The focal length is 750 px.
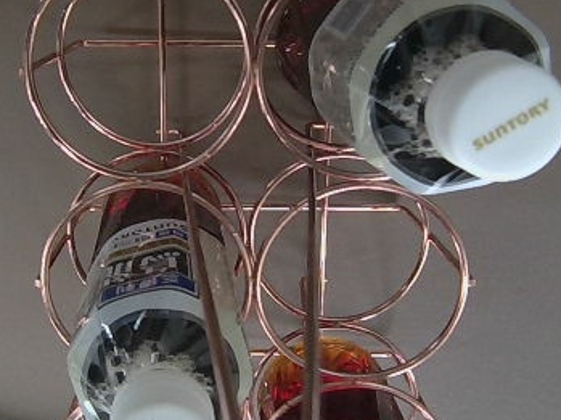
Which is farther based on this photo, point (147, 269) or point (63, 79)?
point (63, 79)

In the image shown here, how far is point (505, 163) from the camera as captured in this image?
0.218 m

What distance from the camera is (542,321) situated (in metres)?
0.440

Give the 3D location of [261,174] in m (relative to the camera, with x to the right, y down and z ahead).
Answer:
(-0.011, -0.020, 0.416)

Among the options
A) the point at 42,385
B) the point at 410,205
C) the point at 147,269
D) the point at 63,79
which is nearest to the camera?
the point at 147,269

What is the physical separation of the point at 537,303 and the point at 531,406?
0.066 metres

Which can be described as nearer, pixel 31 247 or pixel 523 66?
pixel 523 66

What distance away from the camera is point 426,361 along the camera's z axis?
450mm

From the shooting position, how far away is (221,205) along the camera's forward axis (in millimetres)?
415

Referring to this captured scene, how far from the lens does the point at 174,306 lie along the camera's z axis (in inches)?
10.15

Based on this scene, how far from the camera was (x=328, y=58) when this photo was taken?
0.972ft

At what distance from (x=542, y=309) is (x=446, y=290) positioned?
55mm

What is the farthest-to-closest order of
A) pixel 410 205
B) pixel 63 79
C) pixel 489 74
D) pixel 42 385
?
1. pixel 42 385
2. pixel 410 205
3. pixel 63 79
4. pixel 489 74

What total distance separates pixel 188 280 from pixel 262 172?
150 millimetres

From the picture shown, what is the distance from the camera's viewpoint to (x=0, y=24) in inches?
15.40

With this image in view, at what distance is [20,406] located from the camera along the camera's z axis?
466 mm

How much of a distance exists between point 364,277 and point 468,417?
0.110 metres

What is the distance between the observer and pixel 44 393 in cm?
46.2

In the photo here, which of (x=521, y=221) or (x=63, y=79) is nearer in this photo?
(x=63, y=79)

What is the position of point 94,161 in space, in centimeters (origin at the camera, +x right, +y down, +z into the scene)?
(-9.6, -2.5, 37.9)

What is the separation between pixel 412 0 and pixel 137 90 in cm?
19.7

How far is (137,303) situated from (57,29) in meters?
0.198

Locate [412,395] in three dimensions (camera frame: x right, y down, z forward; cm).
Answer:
(7.7, 11.0, 45.4)
